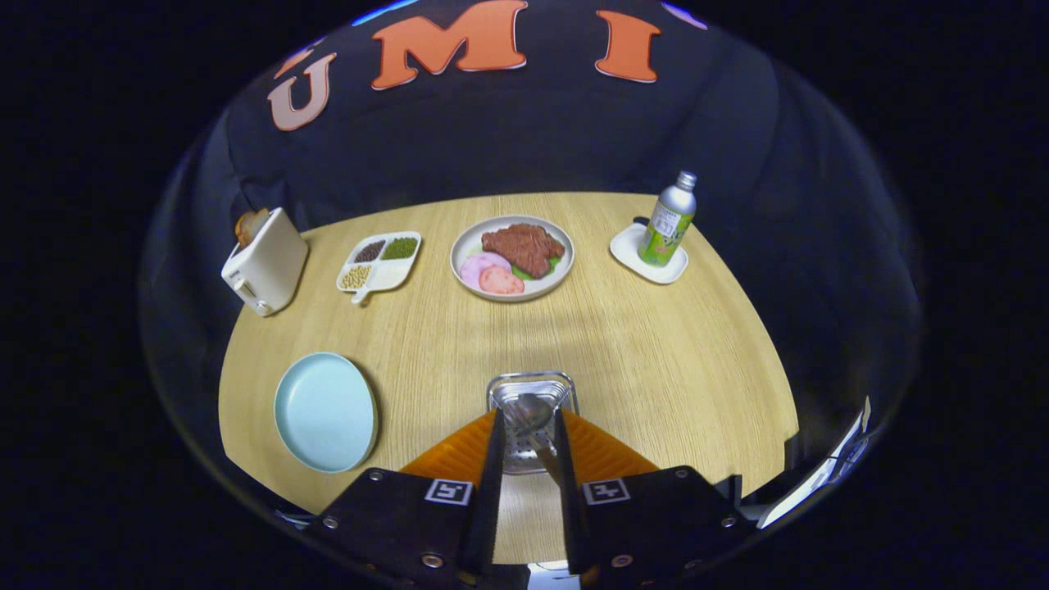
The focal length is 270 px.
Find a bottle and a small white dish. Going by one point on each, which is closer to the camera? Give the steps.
Bottle: pixel (675, 206), depth ≈ 33.0 cm
Small white dish: pixel (468, 244), depth ≈ 46.3 cm
Depths: 33.0 < 46.3
Closer: bottle
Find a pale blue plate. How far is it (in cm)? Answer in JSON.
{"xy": [325, 412], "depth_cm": 27.4}
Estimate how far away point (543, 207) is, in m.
0.557
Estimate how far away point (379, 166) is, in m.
0.561
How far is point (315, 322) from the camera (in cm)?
38.8
